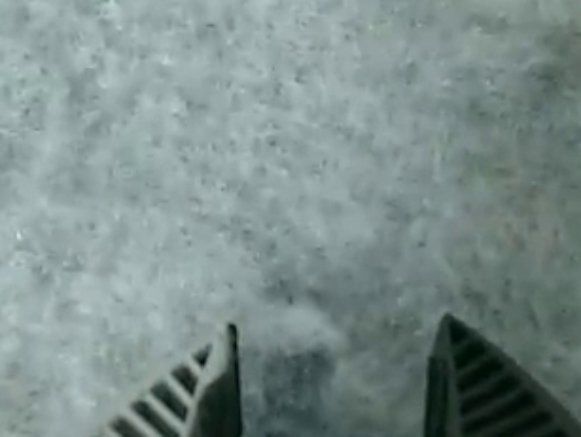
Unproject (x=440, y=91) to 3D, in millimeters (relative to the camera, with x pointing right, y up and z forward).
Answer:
(28, 24, 162)

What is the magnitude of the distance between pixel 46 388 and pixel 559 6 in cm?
11.9

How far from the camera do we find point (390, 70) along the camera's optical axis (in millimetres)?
164

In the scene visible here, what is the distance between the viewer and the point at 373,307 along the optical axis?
0.495 feet

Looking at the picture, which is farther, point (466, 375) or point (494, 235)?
point (494, 235)

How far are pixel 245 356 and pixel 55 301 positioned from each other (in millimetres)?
35

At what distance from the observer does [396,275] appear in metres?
0.153

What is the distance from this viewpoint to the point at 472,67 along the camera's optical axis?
0.163 meters

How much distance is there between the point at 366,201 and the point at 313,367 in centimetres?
3.2

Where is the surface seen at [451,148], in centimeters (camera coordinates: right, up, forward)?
(3.0, 1.3, 15.9)

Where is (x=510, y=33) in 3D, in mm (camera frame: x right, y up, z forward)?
(42, 36, 165)

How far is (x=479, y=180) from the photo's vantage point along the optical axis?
0.157m

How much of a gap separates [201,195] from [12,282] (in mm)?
37

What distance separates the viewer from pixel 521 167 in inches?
6.20

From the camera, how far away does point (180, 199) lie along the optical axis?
15.8 centimetres

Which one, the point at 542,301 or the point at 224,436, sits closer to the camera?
the point at 224,436

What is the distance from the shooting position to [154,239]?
15.6cm

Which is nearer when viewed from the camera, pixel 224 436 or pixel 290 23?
pixel 224 436

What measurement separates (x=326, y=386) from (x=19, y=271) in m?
0.058

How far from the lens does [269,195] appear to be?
158 mm

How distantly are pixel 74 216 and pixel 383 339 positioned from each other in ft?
0.197
